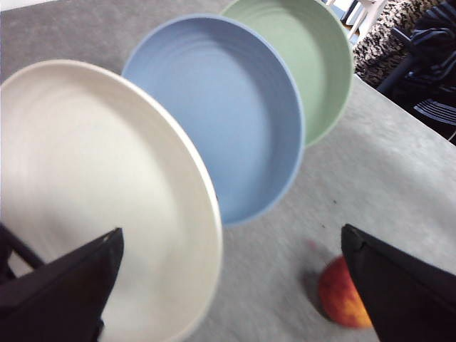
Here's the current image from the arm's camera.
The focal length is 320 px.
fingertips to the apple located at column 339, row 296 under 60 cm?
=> yes
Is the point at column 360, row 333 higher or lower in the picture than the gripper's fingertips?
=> lower
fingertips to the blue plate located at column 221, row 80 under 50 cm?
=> yes
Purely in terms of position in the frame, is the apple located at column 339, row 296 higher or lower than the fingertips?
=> lower
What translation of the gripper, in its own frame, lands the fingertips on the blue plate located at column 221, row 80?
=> left: 1.2 cm / up: 4.5 cm / forward: 21.5 cm
